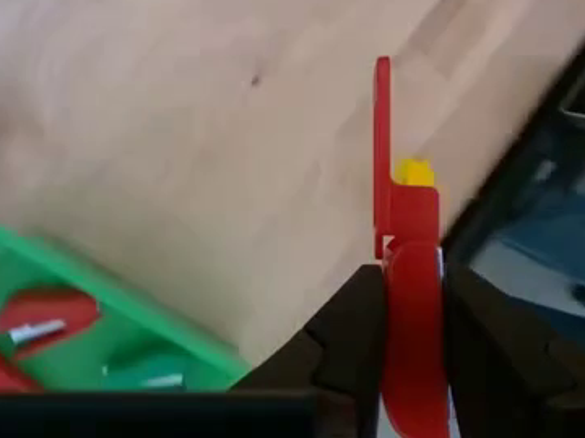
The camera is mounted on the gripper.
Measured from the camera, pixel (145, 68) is 25.3 centimetres away.
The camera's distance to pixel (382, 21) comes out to 27.8 centimetres.
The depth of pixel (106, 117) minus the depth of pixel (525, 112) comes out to -6.4 centimetres.
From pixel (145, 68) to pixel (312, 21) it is 8.6 centimetres.
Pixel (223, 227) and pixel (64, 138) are 8.5 centimetres apart.
